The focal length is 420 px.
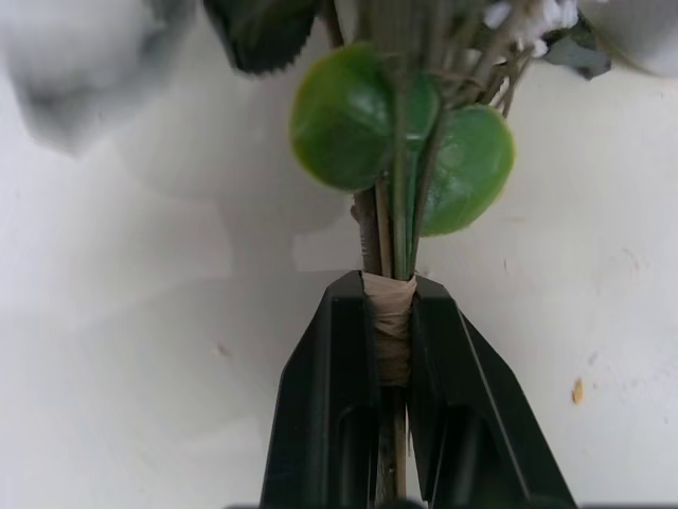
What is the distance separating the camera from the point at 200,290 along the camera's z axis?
0.382 feet

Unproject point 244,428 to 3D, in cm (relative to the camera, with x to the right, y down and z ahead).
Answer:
(-2.7, 4.9, 11.7)

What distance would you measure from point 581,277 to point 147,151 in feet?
0.428

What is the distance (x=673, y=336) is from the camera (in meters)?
0.128

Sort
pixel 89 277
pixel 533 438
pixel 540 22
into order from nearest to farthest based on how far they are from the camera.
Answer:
pixel 533 438 → pixel 540 22 → pixel 89 277

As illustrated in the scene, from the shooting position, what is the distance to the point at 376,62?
0.071 m

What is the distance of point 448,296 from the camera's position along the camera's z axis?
0.080 meters

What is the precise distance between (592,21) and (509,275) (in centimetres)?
7.1

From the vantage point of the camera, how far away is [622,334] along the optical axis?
12.6 centimetres

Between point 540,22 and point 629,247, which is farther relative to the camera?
point 629,247

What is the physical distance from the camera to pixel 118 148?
11.4 cm

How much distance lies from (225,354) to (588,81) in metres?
0.134

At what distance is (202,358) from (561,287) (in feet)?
0.350

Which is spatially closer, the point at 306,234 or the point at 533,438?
the point at 533,438

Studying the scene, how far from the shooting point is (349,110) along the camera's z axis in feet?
0.234

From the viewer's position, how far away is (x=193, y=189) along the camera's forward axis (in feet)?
0.378

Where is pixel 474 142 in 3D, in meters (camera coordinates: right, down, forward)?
(0.025, -0.020, 0.076)

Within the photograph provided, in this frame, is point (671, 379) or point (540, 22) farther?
point (671, 379)

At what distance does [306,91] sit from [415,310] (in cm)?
4.4

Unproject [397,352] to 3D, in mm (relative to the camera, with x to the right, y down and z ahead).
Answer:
(11, 19, 80)

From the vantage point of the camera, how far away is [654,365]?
127 millimetres

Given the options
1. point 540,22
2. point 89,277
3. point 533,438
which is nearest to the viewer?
point 533,438

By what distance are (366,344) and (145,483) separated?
0.091 m
